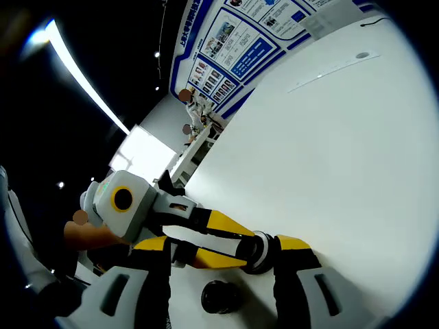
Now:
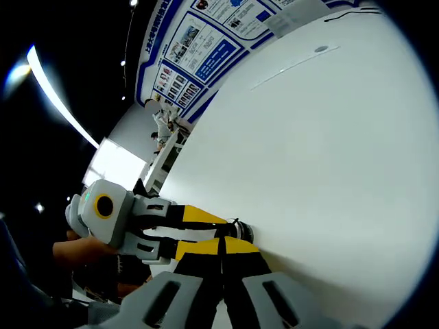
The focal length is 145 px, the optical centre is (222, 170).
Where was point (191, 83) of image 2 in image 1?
[226, 79]
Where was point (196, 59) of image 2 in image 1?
[232, 55]
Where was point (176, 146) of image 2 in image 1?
[208, 140]
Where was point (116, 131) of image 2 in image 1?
[148, 120]
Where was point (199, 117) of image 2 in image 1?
[233, 114]
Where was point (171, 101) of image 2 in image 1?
[206, 95]
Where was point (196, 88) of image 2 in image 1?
[231, 85]
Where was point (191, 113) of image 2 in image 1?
[225, 109]
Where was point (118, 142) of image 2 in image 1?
[149, 131]
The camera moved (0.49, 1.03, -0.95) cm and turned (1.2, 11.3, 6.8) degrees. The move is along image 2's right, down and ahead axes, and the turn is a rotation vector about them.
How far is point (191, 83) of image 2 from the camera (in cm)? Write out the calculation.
Same point in image 1: (226, 79)
Lens distortion: too large to triangulate
Depth by eye ≈ 248.1 cm
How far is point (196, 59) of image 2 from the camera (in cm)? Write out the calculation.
Same point in image 1: (232, 55)
Lens distortion: too large to triangulate
Depth by eye ≈ 188.9 cm
